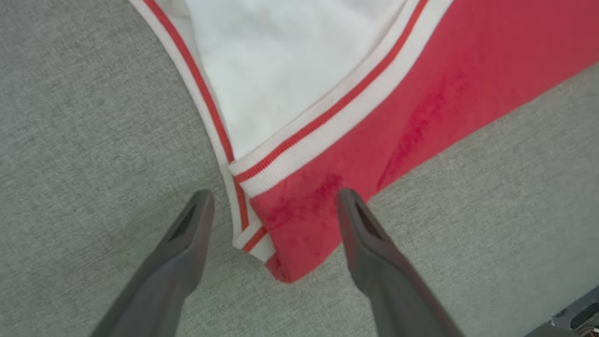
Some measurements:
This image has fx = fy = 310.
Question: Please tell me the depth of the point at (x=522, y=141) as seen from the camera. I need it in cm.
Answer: 17

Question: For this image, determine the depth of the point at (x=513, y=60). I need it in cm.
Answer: 16

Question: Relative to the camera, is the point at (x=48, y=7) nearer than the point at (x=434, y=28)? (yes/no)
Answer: Yes.

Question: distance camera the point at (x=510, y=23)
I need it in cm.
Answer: 15

